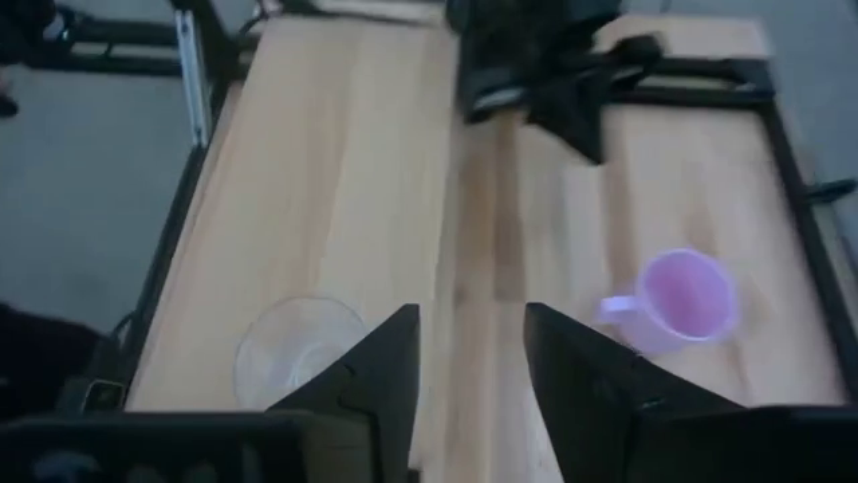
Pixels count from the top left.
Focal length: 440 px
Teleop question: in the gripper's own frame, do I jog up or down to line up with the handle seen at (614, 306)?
Down

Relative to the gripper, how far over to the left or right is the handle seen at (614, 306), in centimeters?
Right by 15.8 centimeters

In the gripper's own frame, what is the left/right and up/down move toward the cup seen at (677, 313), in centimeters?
Right by 23.7 centimeters; down by 16.1 centimeters

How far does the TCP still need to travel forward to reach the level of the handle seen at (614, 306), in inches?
10.0 inches

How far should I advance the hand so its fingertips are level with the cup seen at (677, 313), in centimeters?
28.4 centimeters

